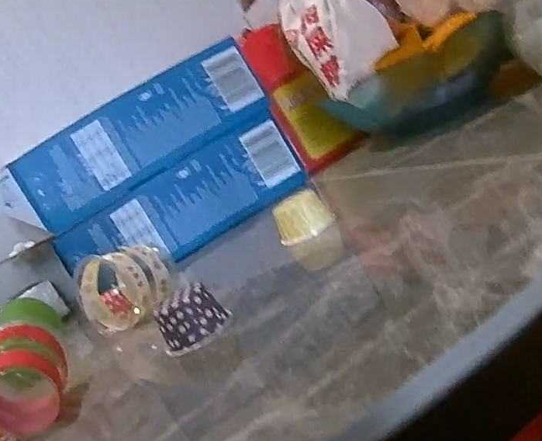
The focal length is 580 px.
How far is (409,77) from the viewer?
21.43 inches

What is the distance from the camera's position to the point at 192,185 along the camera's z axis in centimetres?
67.8

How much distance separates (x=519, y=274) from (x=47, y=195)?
1.762ft

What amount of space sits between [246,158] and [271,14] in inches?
12.79

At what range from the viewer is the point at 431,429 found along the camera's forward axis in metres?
0.195

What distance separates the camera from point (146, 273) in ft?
1.594

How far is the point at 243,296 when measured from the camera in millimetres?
399

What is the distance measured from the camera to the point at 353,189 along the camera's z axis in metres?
0.529

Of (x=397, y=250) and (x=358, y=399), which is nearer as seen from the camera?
(x=358, y=399)

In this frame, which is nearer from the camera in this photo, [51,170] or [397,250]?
[397,250]

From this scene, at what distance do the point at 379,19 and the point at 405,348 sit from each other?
19.25 inches

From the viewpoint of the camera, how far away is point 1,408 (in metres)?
0.333

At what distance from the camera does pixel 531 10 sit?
0.509 m

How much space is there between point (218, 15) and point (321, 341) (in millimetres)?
818

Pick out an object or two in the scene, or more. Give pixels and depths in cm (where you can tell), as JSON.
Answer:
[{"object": "red clear cup", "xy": [22, 380]}, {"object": "yellow cup", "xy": [304, 221], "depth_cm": 45.3}, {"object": "table", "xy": [432, 244], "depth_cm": 30.2}, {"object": "bowl", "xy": [416, 97], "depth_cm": 55.9}, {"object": "dotted purple cup", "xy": [195, 318], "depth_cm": 34.9}, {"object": "green cup", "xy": [29, 314]}]

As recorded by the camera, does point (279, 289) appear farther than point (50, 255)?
No

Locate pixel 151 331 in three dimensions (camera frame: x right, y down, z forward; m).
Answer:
(-0.093, 0.086, 0.440)

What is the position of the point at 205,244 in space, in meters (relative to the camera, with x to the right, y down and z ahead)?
(-0.078, 0.029, 0.679)
